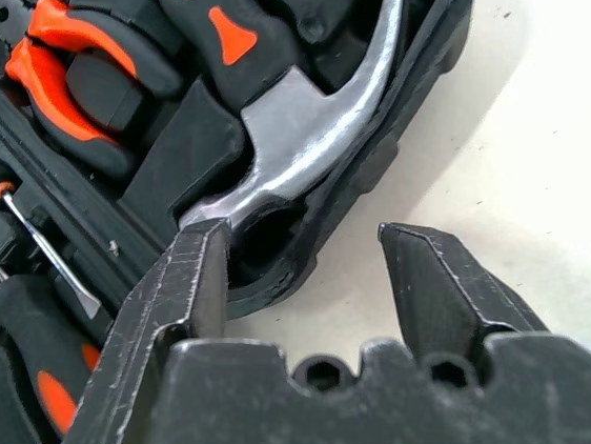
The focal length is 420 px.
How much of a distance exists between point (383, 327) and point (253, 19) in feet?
0.347

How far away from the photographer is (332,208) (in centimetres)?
11.7

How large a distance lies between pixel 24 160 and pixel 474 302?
0.601 ft

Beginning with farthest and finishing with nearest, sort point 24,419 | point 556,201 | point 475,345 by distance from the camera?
point 24,419 > point 556,201 > point 475,345

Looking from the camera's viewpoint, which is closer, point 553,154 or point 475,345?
point 475,345

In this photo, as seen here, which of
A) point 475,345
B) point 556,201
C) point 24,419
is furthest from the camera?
point 24,419

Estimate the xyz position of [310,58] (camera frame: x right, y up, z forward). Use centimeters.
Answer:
(0.5, 5.1, 12.9)

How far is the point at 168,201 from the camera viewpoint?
0.141m

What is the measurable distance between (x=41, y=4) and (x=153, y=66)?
74 mm

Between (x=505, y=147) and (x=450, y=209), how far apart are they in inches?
0.95

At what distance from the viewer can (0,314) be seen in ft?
0.522

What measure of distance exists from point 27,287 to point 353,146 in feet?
0.454

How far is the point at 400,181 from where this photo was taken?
5.31 inches

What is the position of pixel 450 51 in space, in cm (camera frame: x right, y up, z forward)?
(4.2, 4.6, 11.4)

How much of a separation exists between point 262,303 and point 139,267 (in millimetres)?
47

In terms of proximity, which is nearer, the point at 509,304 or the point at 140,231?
the point at 509,304

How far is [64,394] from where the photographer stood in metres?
0.136

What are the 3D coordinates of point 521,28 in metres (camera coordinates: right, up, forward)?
(0.069, 0.059, 0.129)

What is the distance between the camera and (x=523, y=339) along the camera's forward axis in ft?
0.203

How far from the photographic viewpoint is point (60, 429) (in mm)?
133

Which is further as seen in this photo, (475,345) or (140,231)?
(140,231)

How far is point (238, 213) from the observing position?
12.6cm

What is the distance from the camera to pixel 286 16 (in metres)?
0.131
